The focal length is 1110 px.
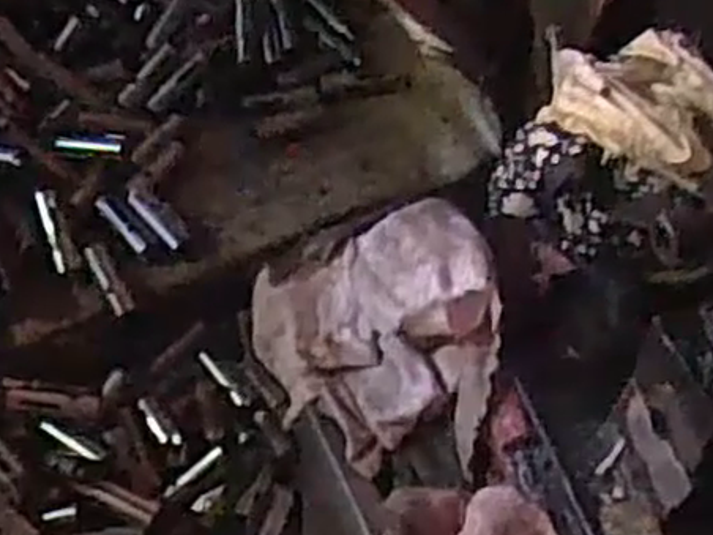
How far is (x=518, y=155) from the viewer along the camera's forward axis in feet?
1.320

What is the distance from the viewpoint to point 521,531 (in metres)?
0.398

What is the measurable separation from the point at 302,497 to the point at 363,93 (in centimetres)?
20.1

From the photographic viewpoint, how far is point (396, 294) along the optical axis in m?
0.456

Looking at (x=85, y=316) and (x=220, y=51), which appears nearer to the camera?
(x=85, y=316)

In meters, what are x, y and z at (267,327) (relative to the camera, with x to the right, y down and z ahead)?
(-0.039, 0.026, 0.486)

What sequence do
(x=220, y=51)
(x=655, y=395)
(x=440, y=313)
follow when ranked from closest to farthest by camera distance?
(x=655, y=395)
(x=440, y=313)
(x=220, y=51)

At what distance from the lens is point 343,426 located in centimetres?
45.5

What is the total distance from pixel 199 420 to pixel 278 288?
6.7 centimetres

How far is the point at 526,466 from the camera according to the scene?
42.0cm

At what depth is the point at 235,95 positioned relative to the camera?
0.541 metres

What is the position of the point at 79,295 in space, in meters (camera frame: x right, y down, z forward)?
(-0.116, 0.012, 0.466)

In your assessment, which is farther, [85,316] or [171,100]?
[171,100]

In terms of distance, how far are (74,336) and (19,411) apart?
38 millimetres

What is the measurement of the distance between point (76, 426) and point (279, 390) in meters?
0.087

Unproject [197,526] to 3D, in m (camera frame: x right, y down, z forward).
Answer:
(-0.067, 0.109, 0.463)

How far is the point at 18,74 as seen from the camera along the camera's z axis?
511 mm

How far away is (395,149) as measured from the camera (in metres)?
0.528

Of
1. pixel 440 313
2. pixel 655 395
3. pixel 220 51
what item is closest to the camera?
pixel 655 395

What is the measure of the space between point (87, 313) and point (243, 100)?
13.8cm

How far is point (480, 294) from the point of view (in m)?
0.441

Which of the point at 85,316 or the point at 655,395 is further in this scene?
the point at 85,316
